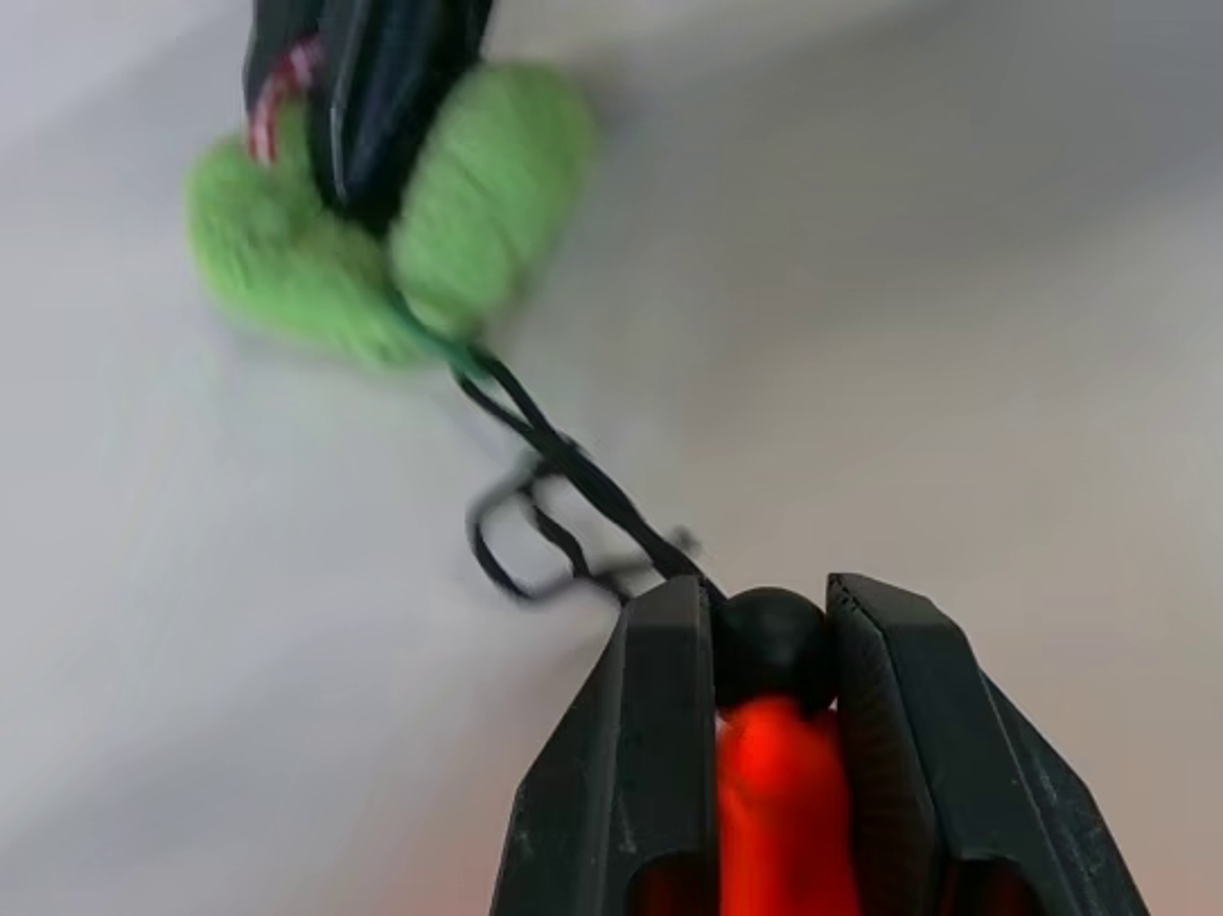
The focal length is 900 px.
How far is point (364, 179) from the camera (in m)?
0.150
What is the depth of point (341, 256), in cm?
14.9
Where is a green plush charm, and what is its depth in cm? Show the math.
Position in the image: (493, 190)
Edges: (200, 266), (578, 188)
Size in pixels = √((578 − 200)² + (266 − 188)²) = 386 px
Real size ≈ 6.6 cm
Distance = focal length × real size / size in pixels = 900 × 6.6 / 386 = 15.4 cm
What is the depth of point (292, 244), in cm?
15.0
